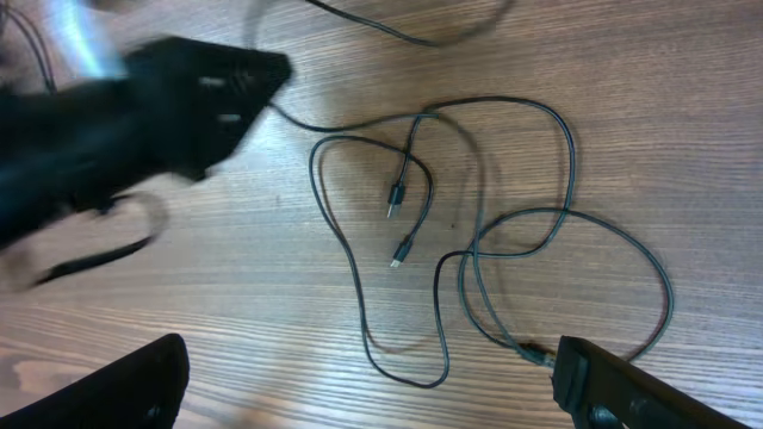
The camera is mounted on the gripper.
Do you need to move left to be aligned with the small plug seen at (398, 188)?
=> no
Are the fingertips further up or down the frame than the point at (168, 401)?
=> up
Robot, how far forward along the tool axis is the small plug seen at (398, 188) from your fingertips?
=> about 24.1 centimeters
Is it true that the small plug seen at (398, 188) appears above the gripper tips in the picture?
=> yes
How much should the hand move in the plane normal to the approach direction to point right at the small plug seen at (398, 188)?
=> right 1.7 centimeters / down 4.8 centimeters
